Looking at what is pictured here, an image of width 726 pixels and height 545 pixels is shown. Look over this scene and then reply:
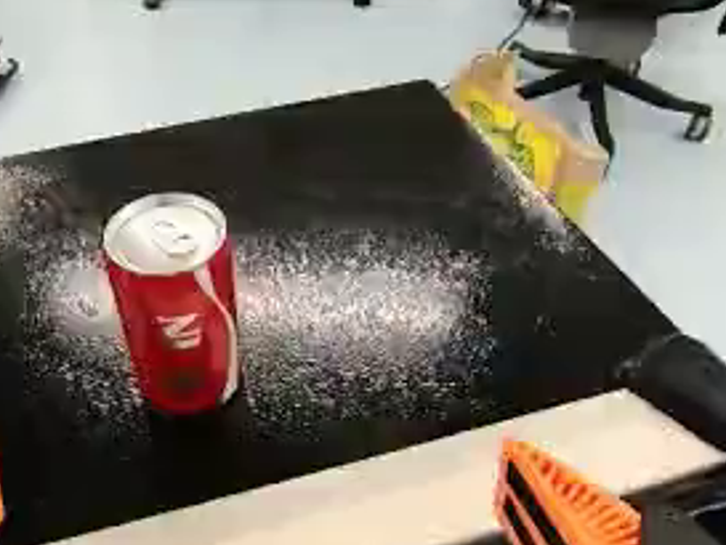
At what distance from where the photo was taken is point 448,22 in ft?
8.54

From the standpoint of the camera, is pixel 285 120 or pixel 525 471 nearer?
pixel 525 471

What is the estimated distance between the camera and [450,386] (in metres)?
0.35

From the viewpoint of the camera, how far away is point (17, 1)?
2.62 m

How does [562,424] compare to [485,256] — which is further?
[485,256]

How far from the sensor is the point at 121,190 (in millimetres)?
448

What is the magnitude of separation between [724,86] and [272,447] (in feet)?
8.02

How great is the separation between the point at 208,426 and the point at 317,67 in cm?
213.5

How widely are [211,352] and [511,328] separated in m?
0.18

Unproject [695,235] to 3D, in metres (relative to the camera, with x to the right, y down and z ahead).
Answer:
(0.802, -0.084, 1.768)

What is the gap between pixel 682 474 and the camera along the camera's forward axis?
326 mm

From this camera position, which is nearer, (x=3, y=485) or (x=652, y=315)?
(x=3, y=485)

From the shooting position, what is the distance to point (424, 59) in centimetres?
237.1

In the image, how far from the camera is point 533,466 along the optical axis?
16.7cm

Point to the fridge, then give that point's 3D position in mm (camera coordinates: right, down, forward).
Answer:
(429, 264), at (39, -4, 417)

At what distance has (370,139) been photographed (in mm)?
515

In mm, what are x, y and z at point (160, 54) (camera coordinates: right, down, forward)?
(-751, -806, 2318)

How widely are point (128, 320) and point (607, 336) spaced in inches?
10.43
